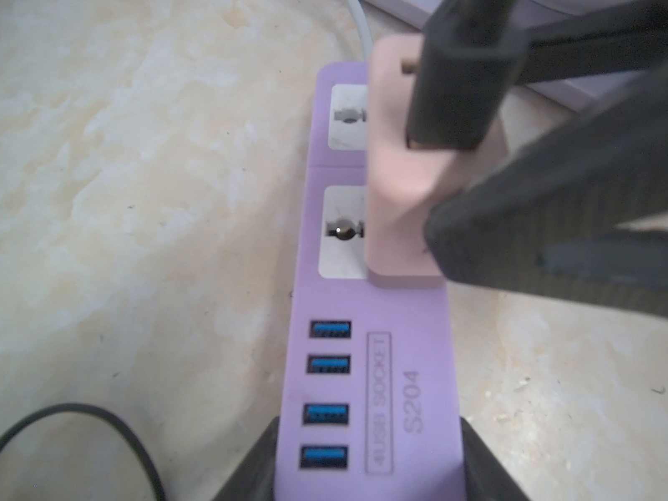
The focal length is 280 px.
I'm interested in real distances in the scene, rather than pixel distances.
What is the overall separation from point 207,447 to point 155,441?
17 mm

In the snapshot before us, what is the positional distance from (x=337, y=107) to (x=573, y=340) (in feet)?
0.413

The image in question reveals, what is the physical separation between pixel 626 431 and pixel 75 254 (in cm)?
22.0

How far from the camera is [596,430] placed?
0.091 meters

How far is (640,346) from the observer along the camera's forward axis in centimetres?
10.1

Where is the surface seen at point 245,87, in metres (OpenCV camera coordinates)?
(-0.046, -0.082, 0.155)

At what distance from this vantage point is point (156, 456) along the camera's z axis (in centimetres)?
9.4

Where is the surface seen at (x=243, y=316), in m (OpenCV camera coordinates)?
(-0.034, 0.024, 0.110)

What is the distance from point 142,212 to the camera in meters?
0.128

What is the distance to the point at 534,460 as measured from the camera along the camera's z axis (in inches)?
3.51

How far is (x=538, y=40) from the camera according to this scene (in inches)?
2.62

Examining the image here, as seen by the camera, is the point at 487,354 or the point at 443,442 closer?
the point at 443,442

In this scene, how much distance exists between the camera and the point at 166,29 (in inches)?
6.82

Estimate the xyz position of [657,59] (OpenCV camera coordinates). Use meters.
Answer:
(0.080, -0.045, 0.064)

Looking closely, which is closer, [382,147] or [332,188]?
[382,147]

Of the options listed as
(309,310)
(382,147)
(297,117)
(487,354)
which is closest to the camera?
(382,147)

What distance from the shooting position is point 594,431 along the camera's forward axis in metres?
0.091

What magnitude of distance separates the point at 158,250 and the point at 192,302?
0.027 meters

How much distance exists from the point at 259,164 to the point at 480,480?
0.134m

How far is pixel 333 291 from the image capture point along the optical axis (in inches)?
3.24

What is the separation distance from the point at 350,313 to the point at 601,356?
0.339 ft

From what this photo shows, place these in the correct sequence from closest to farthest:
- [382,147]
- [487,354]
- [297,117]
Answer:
1. [382,147]
2. [487,354]
3. [297,117]

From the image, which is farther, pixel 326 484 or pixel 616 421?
pixel 616 421
